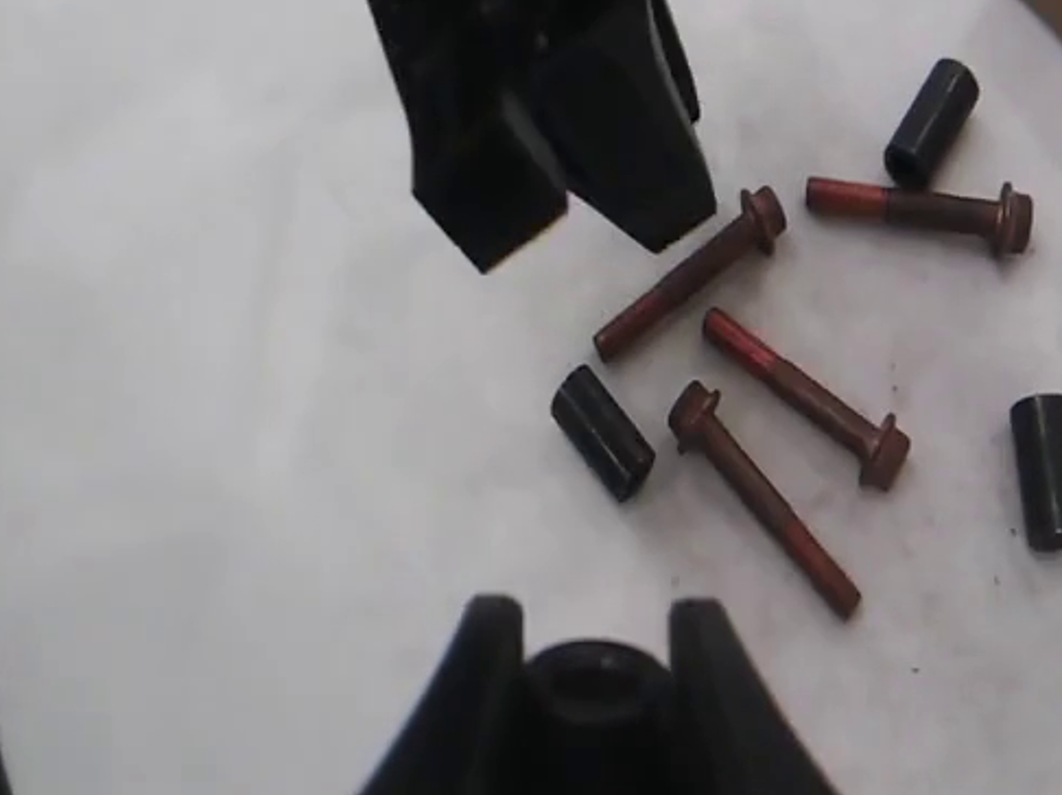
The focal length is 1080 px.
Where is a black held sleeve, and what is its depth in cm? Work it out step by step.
Pixel: (599, 732)
Opposite edges: (521, 779), (669, 783)
Size in the image = sqrt((669 - 521)^2 + (783 - 779)^2) = 148 px
Physical size: about 1.4 cm
Distance = focal length * physical size / size in the image = 1080 * 1.4 / 148 = 10.2 cm
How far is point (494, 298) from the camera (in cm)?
33.2
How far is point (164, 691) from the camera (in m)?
0.312
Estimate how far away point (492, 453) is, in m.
0.316
